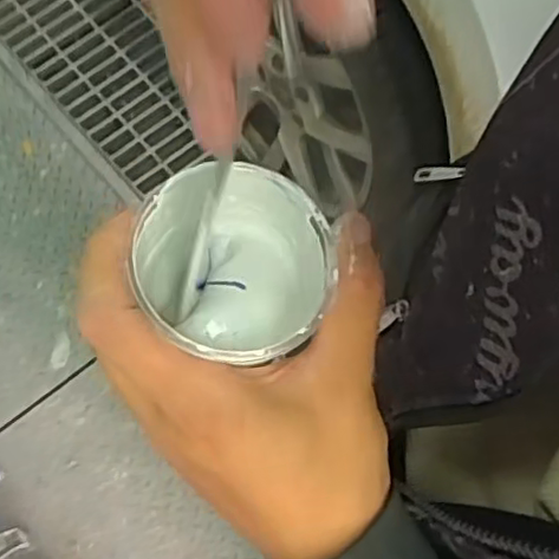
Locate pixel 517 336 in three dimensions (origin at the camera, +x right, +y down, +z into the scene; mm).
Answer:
(92, 24, 292)

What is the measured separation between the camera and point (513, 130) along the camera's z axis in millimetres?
327

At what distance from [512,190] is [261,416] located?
0.487ft

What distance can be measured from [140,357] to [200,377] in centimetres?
2.1

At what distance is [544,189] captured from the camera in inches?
11.97

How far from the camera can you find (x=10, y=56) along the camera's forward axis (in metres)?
1.685

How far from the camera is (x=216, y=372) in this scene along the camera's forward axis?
242mm

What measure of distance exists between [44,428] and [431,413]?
1.154 m

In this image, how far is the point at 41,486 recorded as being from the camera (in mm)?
1273

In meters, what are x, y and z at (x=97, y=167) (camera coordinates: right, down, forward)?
(-0.397, -0.237, 1.576)

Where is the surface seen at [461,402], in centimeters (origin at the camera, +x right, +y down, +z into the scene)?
(7.4, 5.2, 30.0)

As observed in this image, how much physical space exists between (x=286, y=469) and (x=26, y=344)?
49.64 inches

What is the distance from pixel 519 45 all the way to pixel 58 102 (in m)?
1.138

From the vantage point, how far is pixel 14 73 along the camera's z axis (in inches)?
65.59

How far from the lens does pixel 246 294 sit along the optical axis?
0.918 ft

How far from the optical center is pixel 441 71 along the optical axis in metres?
0.949

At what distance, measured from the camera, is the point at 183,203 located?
0.272m
